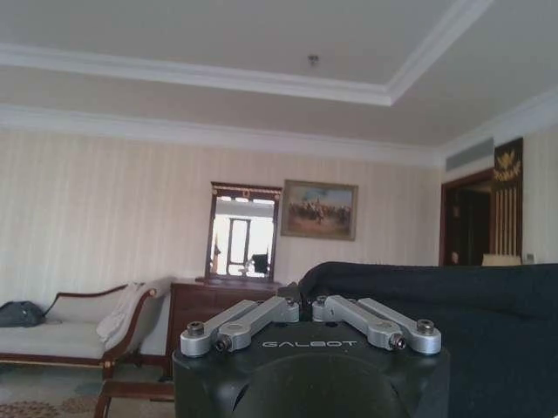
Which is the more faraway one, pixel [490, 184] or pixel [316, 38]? I think pixel [490, 184].
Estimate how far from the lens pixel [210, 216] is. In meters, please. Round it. Somewhere near 3.5 m.
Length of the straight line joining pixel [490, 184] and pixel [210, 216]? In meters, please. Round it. roughly 2.7 m
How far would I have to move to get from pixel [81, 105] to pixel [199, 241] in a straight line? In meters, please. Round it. Best guess: 1.7 m.
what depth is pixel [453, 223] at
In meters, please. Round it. Maybe 3.6 m.
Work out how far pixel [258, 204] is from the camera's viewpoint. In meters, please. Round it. Looks like 3.6 m.
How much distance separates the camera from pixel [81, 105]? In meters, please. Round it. Approximately 3.3 m.
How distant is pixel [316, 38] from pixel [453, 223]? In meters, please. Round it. Just about 2.5 m.
